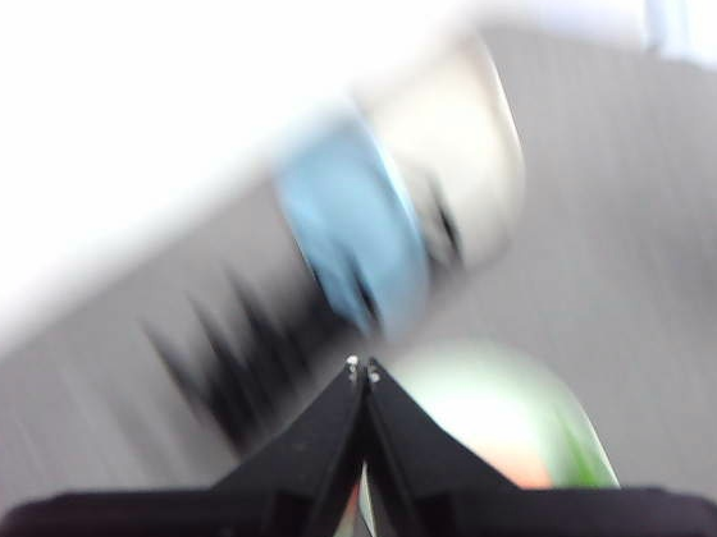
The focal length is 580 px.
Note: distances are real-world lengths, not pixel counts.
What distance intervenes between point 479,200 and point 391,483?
598 mm

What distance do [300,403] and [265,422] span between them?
38 mm

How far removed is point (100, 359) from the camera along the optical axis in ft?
2.339

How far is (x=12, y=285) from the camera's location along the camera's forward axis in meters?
0.746

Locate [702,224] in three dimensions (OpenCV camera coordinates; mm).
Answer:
(396, -51, 669)

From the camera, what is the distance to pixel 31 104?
0.680 meters

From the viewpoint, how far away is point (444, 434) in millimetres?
92

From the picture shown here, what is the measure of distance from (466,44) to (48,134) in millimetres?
746

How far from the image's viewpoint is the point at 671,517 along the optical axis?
5.3 cm

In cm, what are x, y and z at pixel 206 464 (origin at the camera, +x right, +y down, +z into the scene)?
(-14.8, 19.2, 57.5)

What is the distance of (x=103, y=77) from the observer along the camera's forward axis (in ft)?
2.372

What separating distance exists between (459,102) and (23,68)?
49.5 cm

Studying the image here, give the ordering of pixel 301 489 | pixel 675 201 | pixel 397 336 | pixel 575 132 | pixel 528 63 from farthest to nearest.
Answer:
1. pixel 528 63
2. pixel 575 132
3. pixel 675 201
4. pixel 397 336
5. pixel 301 489

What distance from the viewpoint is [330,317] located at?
65.9 centimetres

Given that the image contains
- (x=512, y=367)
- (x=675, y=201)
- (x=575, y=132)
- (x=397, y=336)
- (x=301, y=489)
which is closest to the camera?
(x=301, y=489)

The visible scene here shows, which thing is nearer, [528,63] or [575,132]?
[575,132]

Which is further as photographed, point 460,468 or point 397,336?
point 397,336

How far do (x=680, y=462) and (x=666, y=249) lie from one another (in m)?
0.260

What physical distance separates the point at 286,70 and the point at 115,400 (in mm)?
539

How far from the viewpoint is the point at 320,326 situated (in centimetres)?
65.8

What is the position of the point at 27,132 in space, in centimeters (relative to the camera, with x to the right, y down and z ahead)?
(-39.0, -16.1, 69.0)

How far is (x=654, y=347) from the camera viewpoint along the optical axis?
56.7cm

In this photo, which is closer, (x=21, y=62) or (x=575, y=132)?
(x=21, y=62)
